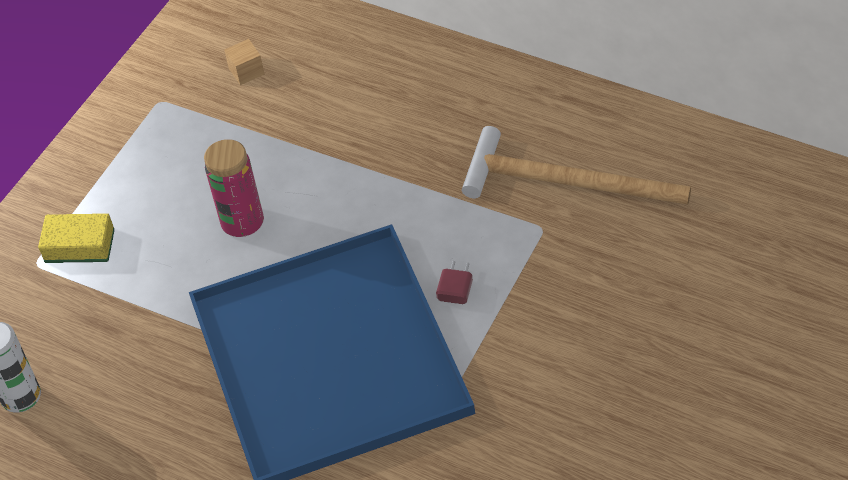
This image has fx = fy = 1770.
**Along the viewing direction, how far away is point (466, 329)? Tell me briefly.**
Measured from the camera, point (466, 329) is 228 cm away.

**Length of the straight line joining the cube located at (244, 61) and the sponge located at (76, 238)? Use a full sentence.**
The segment joining the cube located at (244, 61) and the sponge located at (76, 238) has a length of 37 cm.

**Is the sponge located at (76, 238) out past 500 cm from the camera? Yes or no?**
No

